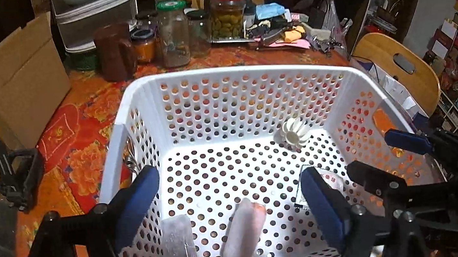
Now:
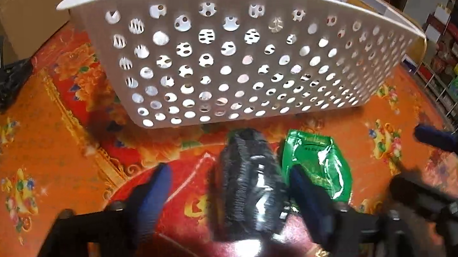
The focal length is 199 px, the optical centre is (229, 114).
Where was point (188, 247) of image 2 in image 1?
out of view
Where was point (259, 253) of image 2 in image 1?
out of view
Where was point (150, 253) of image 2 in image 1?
out of view
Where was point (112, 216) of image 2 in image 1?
on the gripper
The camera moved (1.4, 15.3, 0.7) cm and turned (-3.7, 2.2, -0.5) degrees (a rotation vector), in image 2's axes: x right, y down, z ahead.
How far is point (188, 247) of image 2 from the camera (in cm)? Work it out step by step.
Match in image 1: out of view, so can't triangulate
Estimated depth: about 11.2 cm
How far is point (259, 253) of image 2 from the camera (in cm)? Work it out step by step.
Match in image 1: out of view, so can't triangulate
Estimated depth: about 11.3 cm
